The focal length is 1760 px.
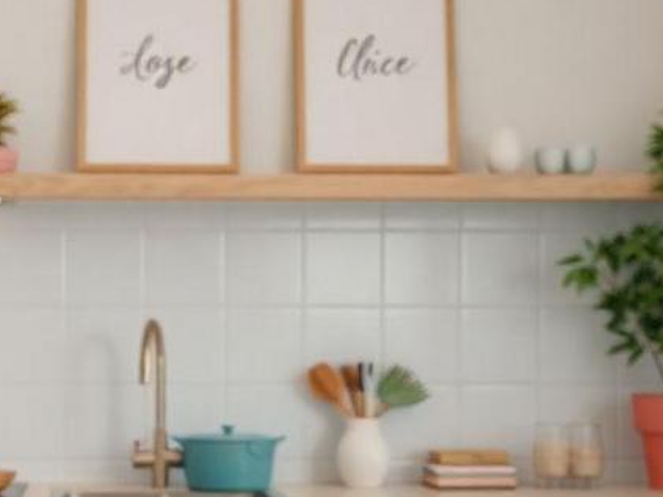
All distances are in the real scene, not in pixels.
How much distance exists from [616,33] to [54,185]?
1.48 meters

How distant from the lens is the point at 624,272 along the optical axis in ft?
14.8

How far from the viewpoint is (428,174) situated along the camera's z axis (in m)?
4.35

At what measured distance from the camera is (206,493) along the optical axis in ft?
13.6

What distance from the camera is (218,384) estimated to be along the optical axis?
4.37m

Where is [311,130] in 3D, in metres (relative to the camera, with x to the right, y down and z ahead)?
(-0.05, -0.29, 4.35)

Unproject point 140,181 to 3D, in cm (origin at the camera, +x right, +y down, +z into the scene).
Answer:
(-44, -16, 407)

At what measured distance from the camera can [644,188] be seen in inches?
167

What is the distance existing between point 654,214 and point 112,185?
1386 mm

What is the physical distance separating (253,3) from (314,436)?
108 centimetres

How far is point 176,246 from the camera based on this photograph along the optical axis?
4365 mm

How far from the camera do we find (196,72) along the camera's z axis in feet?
14.2

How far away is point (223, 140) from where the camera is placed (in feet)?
14.2

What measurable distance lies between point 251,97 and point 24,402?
940mm

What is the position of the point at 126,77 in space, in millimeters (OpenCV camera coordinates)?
(-502, -419, 4315)

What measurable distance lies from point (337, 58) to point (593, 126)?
2.17 ft

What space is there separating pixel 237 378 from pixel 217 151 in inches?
22.3

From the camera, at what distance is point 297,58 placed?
439 cm
